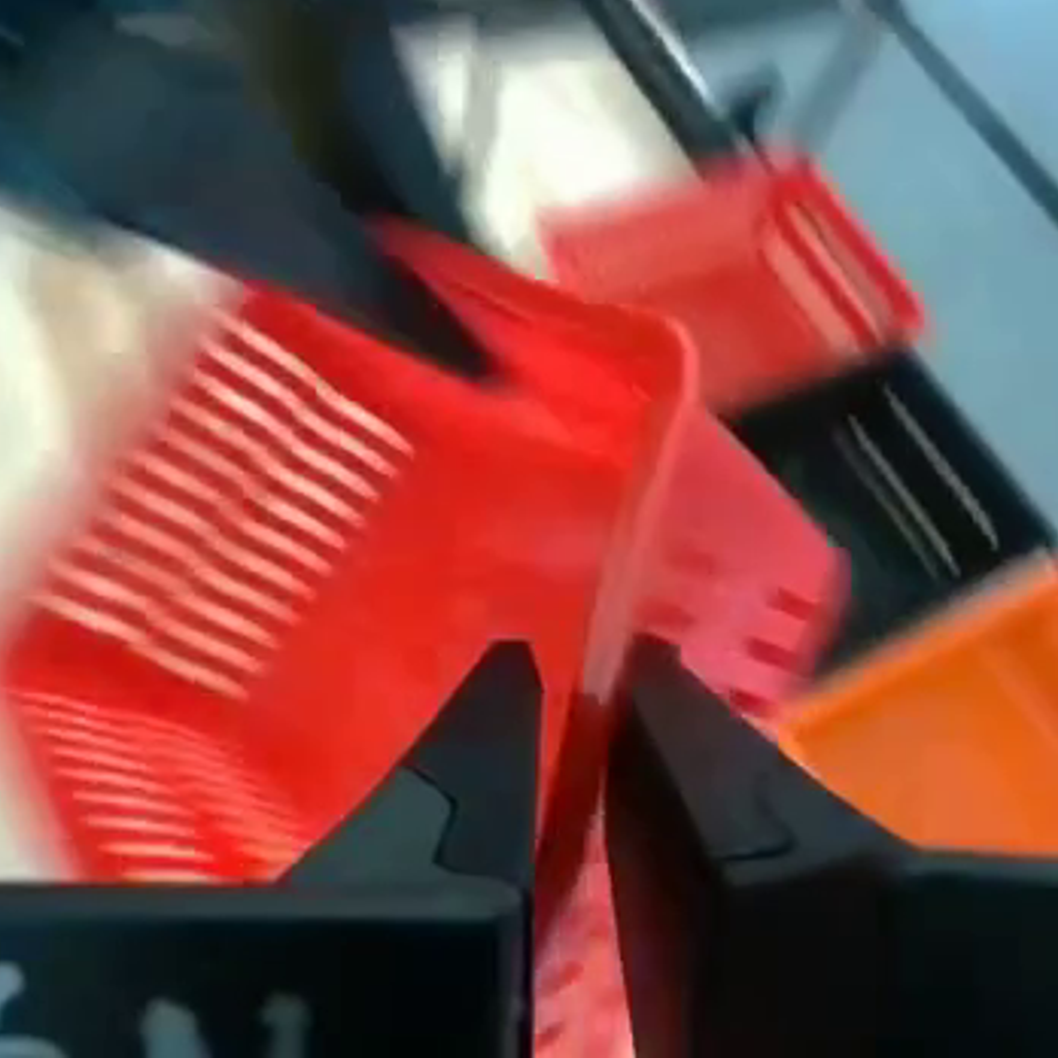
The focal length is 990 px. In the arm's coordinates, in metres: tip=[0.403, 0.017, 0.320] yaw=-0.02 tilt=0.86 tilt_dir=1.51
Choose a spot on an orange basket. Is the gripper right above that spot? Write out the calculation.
Orange basket: pixel (1007, 737)
Going straight down, the gripper lands at: (449, 940)
Error right in the image ≈ 0.224 m
Error up in the image ≈ 0.073 m
Image right, in the arm's axes = (cos(yaw), sin(yaw)) = (cos(-0.02), sin(-0.02)) = (1.000, -0.020)
Image up, in the arm's axes = (-sin(yaw), cos(yaw)) = (0.020, 1.000)
Move = error right × image right + error up × image up = 0.224 × (1.000, -0.020) + 0.073 × (0.020, 1.000) = (0.225, 0.069) m
Target = tip + move = (0.403, 0.017) + (0.225, 0.069) = (0.628, 0.086) m
Length of the move = √(0.225² + 0.069²) = 0.235 m
Lined up (within 0.02 m)? 0.235 ≥ 0.02, so no
